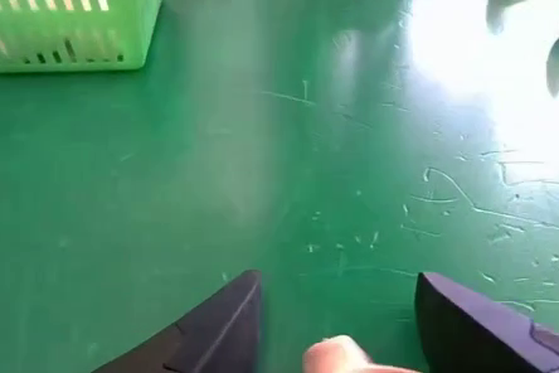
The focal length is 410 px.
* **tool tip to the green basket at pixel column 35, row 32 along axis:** 0.11 m
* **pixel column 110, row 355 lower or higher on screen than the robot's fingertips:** lower
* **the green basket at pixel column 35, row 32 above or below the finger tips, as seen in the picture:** above
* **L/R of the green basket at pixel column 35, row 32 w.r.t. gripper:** left
